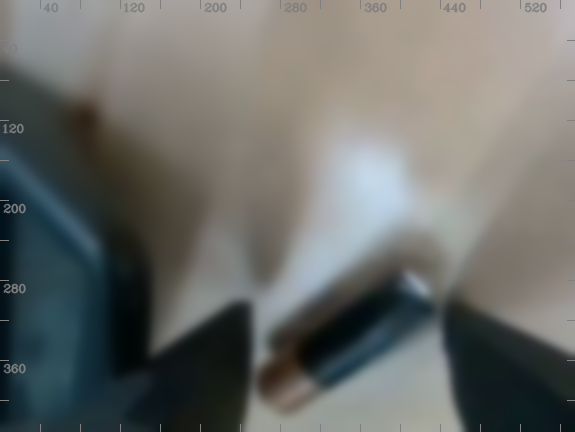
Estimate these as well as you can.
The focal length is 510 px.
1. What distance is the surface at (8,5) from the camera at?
~3.2 in
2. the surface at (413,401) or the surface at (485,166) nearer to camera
the surface at (485,166)
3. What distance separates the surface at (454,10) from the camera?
~2.7 in
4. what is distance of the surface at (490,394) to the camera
~3.2 in
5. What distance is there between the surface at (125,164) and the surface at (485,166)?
~2.4 in
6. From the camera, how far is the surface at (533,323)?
~3.6 in
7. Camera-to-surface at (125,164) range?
~3.6 in
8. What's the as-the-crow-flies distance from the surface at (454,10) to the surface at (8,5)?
~2.7 in
